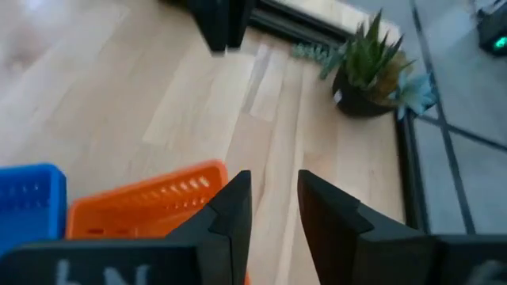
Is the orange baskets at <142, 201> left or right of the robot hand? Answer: Left.
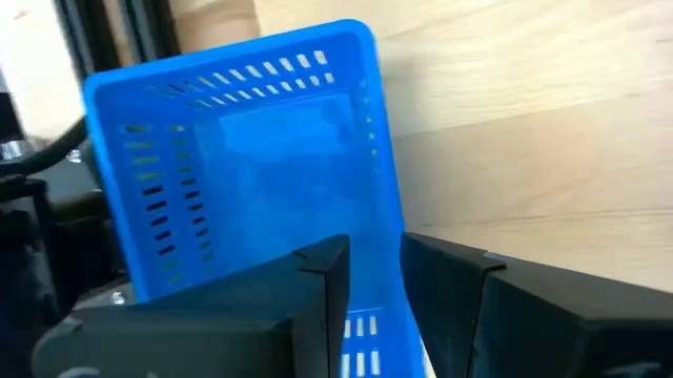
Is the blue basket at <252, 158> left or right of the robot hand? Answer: Left.
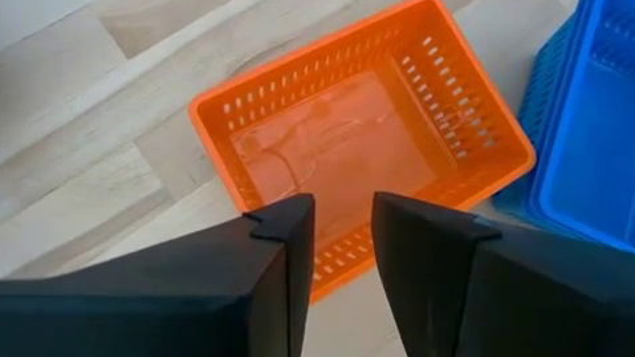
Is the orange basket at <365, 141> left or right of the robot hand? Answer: Right.
